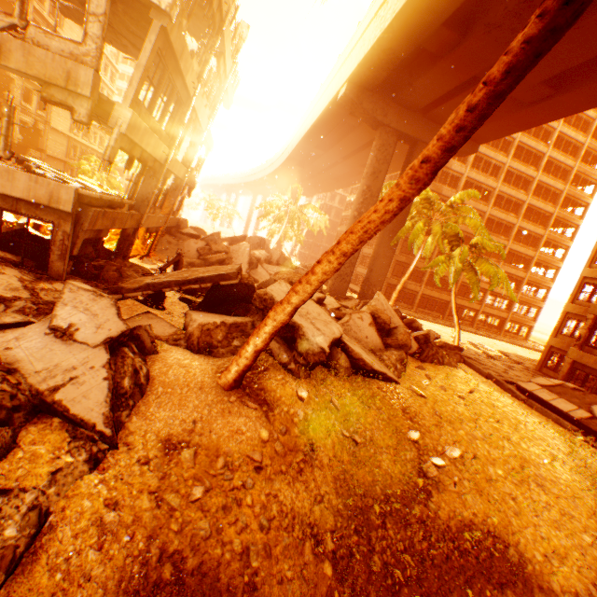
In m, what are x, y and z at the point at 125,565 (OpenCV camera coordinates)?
(-2.31, 3.57, 3.98)

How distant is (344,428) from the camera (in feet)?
23.7

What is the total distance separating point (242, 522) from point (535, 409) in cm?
1676

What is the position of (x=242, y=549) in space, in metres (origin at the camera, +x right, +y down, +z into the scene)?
(-0.91, 4.07, 4.84)

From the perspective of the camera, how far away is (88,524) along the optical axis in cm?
400

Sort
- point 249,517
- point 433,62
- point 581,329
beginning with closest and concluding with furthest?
point 249,517 → point 433,62 → point 581,329

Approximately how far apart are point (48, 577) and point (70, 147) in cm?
4999

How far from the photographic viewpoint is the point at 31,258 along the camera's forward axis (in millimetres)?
9359

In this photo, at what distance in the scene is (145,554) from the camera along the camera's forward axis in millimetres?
4172

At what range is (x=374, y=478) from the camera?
670cm

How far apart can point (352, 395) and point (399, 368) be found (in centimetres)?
391

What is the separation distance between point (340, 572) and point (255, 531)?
1768 mm

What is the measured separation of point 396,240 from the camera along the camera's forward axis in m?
24.0

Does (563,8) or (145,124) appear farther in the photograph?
(145,124)

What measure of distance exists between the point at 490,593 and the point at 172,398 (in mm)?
7482

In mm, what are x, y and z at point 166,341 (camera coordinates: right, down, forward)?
(-3446, 1132, 7793)

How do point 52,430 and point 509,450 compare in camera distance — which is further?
point 509,450

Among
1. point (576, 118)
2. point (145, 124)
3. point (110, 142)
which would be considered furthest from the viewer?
point (576, 118)

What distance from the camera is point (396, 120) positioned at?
2155 cm

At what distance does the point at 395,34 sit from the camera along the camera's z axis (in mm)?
15070

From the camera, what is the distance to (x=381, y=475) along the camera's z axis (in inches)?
269

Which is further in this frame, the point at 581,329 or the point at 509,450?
the point at 581,329

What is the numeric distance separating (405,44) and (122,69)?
224ft
